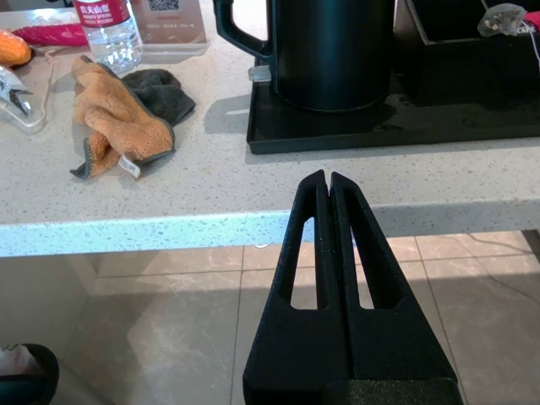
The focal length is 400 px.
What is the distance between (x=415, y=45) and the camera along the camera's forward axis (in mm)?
412

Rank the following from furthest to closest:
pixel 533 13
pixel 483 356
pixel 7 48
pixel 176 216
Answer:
1. pixel 483 356
2. pixel 7 48
3. pixel 533 13
4. pixel 176 216

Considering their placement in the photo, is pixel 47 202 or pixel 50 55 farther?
pixel 50 55

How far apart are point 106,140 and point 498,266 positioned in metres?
1.241

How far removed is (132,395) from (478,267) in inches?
43.04

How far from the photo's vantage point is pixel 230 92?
1.594ft

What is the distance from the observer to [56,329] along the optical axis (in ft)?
3.880

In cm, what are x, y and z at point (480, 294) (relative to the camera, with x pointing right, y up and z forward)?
(63.9, -27.9, 116.5)

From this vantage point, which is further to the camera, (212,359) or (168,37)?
(212,359)

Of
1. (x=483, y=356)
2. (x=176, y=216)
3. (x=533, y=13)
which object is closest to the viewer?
(x=176, y=216)

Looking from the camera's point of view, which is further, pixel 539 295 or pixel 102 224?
pixel 539 295

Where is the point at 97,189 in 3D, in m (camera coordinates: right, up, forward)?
(-0.160, 0.012, 0.378)

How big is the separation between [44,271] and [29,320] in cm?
13.7

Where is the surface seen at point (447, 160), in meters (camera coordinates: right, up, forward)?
(0.166, 0.040, 0.363)

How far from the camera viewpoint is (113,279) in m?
1.355

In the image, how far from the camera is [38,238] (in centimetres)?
35.7

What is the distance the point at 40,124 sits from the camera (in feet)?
1.546

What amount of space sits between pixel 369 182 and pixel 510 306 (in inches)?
41.10

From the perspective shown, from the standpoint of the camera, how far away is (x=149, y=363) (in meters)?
1.139

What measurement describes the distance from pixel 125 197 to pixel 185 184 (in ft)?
0.179

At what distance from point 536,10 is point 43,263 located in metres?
1.238

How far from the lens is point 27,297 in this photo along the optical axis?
42.70 inches

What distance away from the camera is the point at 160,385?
109.4 centimetres
